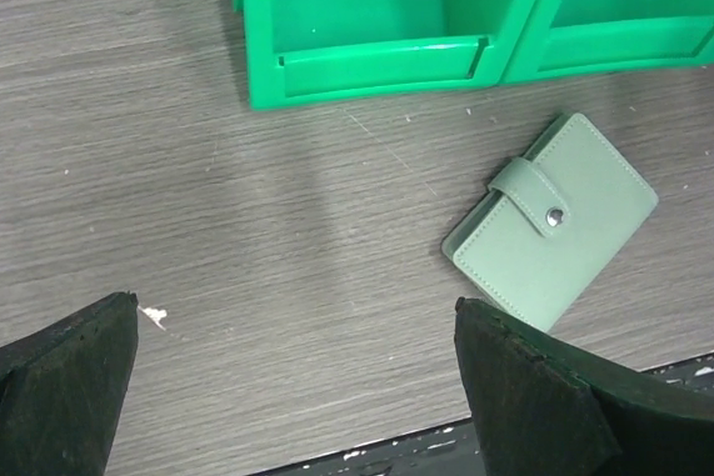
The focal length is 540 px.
Do the jaws appear to the right of the grey-green bifold card holder at 567,204? Write 1 for yes and 0 for no.
Answer: 0
Determine whether the green bin at 383,16 lies to the left or right of the gripper fingers in image coordinates.
Answer: right
If the grey-green bifold card holder at 567,204 were slid to the green bin at 383,16, which way would it move in the image, down or up?
Answer: up
